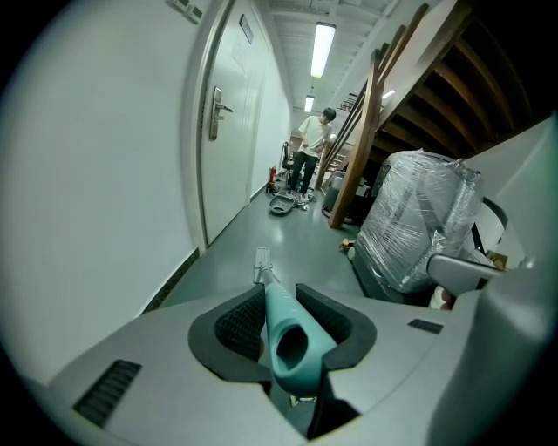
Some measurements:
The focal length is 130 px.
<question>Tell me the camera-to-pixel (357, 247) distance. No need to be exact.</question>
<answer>111 centimetres</answer>
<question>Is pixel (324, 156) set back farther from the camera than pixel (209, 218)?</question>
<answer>yes</answer>
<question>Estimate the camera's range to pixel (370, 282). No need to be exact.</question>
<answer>85 centimetres</answer>
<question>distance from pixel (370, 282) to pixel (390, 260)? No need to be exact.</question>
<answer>25 centimetres</answer>
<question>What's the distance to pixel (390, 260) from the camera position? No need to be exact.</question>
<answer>72 centimetres</answer>
